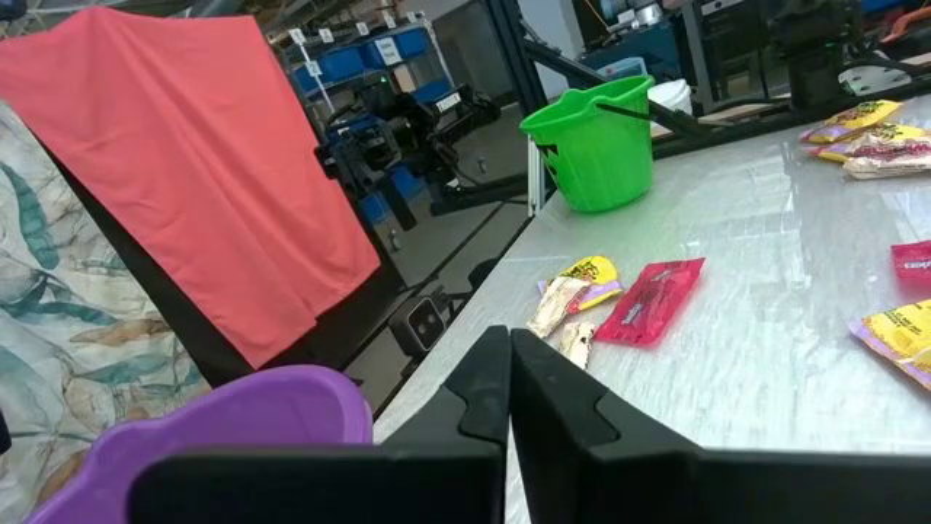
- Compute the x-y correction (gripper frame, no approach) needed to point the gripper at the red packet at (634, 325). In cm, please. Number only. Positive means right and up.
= (11.9, -11.6)
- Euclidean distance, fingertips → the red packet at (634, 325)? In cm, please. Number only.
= 28.6
